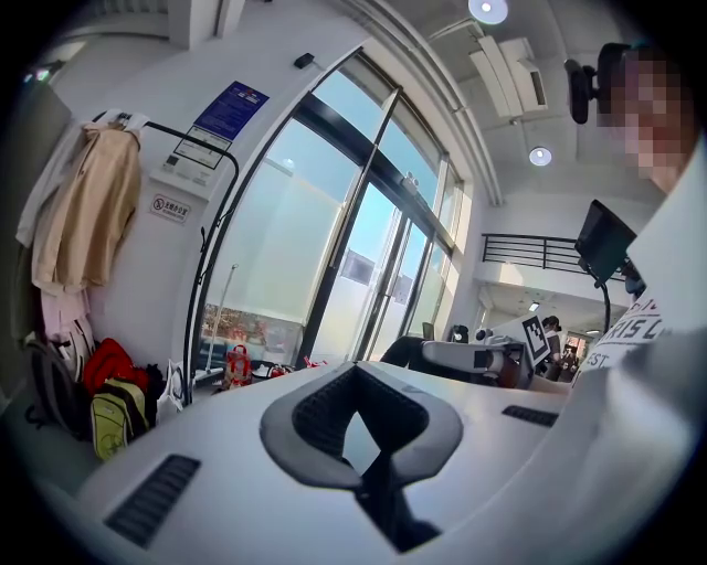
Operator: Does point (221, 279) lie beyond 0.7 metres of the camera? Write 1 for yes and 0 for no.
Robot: 1
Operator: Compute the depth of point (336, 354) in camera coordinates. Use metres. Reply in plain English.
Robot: Maybe 1.93 metres.
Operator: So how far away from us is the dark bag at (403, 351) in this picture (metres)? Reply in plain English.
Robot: Roughly 0.19 metres from the viewpoint.
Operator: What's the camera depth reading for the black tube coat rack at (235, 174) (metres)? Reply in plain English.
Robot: 0.66 metres.
